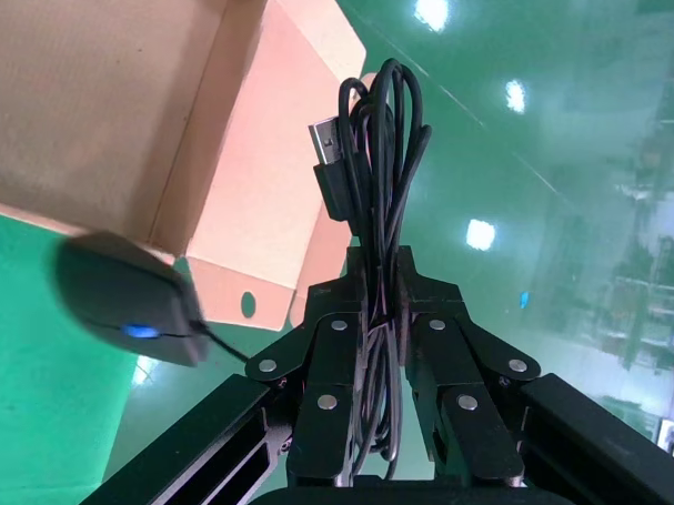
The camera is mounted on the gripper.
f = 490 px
The depth of the surface at 48,417 is 353mm.
From the lens, the surface at 334,203 is about 144mm away.
The camera is separated from the surface at 18,190 by 321mm.
The photo places the surface at 279,40 at a depth of 400mm.
